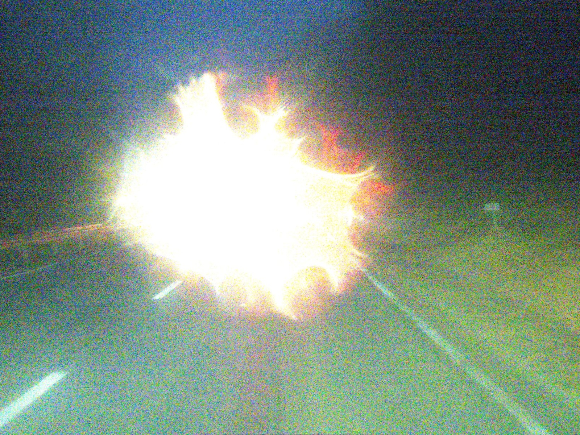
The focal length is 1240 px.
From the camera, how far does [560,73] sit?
1531 inches

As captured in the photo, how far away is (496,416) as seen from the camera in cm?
873

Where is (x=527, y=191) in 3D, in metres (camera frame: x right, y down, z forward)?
(6.81, -0.75, 35.57)

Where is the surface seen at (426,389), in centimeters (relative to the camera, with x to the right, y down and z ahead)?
(111, 139, 1007)

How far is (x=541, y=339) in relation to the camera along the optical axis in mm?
12616

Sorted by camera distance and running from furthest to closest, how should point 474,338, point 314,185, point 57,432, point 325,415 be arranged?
1. point 314,185
2. point 474,338
3. point 325,415
4. point 57,432

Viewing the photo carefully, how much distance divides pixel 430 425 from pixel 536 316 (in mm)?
6482

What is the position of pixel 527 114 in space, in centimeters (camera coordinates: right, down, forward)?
(731, -315, 3809)

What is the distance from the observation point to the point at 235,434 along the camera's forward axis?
27.1ft

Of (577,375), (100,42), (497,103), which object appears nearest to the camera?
(577,375)

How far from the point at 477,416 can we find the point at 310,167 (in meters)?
26.0

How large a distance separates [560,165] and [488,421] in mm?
21470

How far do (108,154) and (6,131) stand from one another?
17.1m

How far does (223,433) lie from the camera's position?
318 inches

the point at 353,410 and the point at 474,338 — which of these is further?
the point at 474,338

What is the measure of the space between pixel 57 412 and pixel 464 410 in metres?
3.04

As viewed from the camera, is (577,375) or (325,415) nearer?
(325,415)

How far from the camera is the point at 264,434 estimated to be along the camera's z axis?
8270 mm

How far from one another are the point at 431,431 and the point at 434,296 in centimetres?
935

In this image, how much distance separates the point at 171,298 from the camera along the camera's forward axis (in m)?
19.2

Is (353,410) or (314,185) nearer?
(353,410)

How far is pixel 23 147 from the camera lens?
44100mm

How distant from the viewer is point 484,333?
42.2 ft
